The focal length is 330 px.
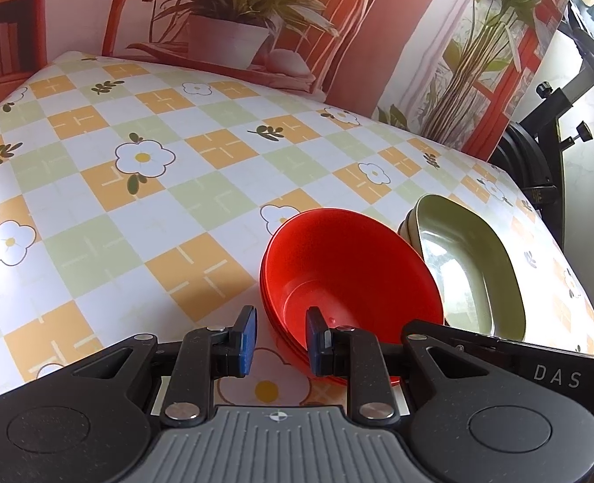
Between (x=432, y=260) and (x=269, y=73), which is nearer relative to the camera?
(x=432, y=260)

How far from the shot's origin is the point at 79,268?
0.19 m

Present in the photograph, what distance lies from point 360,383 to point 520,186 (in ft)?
3.17

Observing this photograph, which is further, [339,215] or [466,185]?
[466,185]

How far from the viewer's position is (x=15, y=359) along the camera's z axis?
0.428 ft

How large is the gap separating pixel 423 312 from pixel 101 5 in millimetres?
589

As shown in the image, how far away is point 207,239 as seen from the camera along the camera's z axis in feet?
0.80

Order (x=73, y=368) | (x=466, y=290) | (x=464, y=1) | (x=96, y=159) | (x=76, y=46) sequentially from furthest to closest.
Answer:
1. (x=464, y=1)
2. (x=76, y=46)
3. (x=466, y=290)
4. (x=96, y=159)
5. (x=73, y=368)

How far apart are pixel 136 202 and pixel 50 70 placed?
1.045 feet

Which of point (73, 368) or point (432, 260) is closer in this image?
point (73, 368)

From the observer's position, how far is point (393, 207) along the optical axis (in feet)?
1.18

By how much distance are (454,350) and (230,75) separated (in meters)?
0.57

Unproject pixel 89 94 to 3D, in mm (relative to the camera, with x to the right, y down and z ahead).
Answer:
(-249, -178, 312)

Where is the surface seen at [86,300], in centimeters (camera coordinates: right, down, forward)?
(-13.2, 3.8, 17.5)

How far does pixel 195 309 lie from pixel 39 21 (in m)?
0.55

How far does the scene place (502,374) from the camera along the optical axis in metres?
0.07

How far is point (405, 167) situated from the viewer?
1.436ft

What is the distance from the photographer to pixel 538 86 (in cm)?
68.0

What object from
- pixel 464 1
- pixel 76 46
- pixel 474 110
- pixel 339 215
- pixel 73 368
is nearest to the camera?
pixel 73 368

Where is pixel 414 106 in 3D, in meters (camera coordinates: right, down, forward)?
(0.266, -0.300, 0.662)

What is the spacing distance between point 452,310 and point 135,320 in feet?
0.83

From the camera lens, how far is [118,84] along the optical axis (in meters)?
0.34

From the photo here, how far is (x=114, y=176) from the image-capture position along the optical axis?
24.7cm
